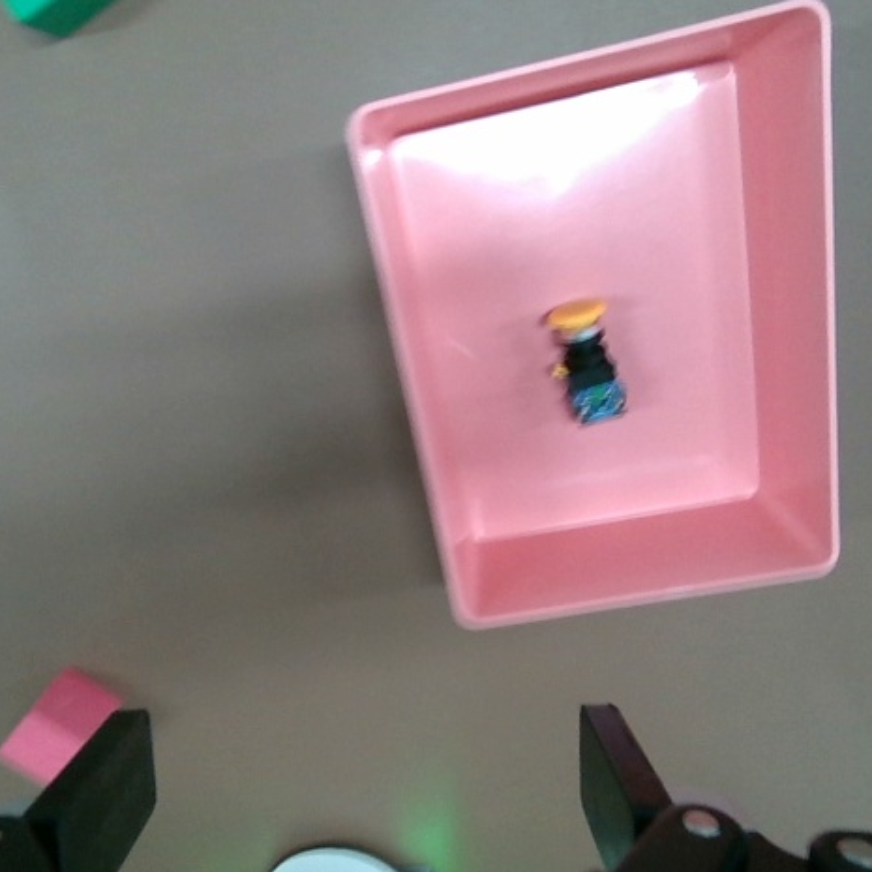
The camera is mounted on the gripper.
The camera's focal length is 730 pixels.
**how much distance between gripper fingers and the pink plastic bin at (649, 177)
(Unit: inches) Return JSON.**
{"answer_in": 16.4}

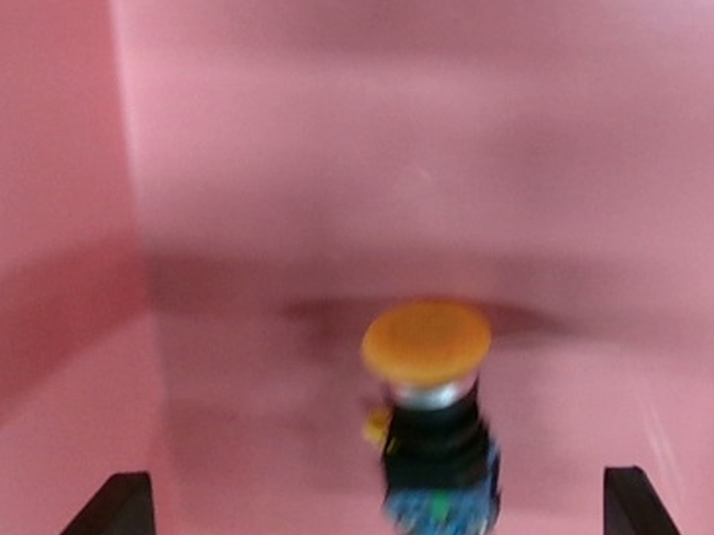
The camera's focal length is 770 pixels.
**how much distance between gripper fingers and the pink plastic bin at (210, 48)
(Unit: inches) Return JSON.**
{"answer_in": 5.4}

